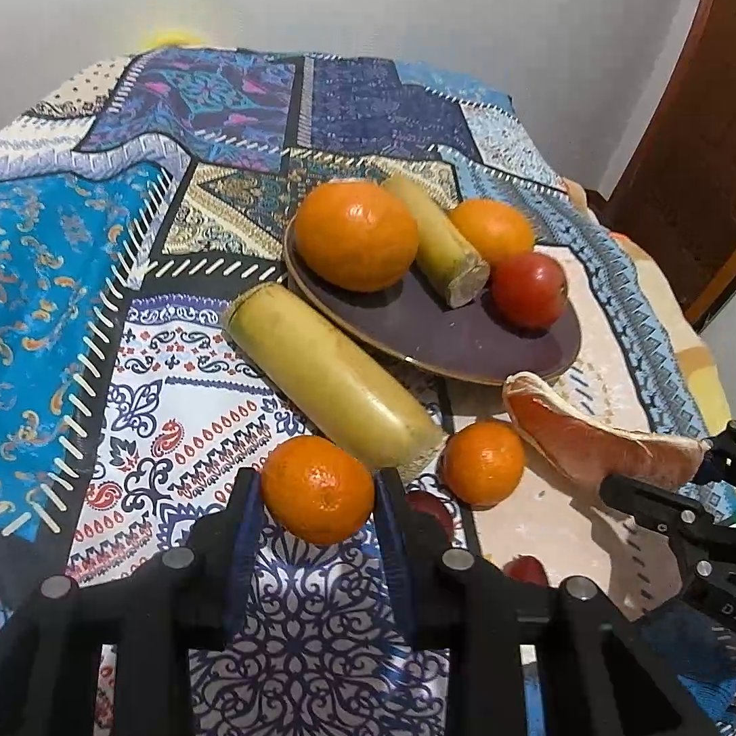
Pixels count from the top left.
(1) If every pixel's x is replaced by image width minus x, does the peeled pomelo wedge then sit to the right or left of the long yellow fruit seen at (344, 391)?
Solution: Left
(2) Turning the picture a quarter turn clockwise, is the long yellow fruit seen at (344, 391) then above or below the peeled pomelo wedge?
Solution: Above
